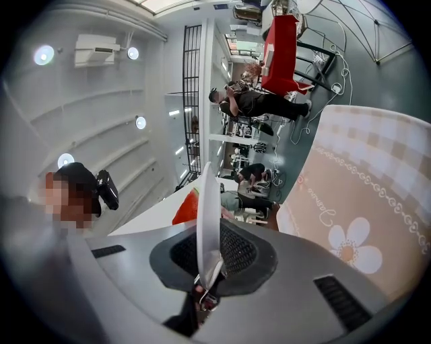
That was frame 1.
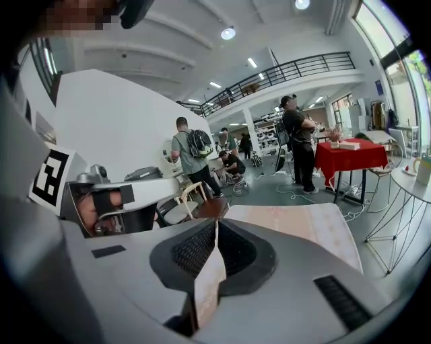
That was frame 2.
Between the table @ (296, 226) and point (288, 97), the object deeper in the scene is point (288, 97).
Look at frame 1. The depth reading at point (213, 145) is 6.5 m.
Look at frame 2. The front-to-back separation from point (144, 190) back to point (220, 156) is 2.4 m.
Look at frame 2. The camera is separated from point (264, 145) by 4.8 m.
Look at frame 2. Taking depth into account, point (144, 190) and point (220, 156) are 2.5 m apart.
